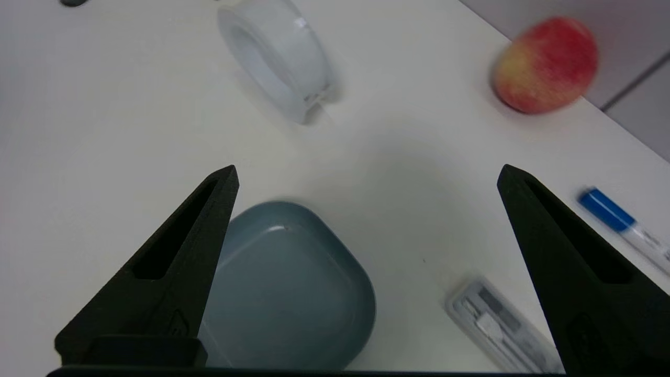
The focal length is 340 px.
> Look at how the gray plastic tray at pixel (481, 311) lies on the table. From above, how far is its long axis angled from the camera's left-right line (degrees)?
Roughly 47°
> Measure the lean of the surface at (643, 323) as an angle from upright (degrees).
Roughly 56°
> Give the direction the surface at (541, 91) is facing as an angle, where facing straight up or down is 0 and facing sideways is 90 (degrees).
Roughly 67°
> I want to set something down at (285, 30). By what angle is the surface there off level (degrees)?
Roughly 33°
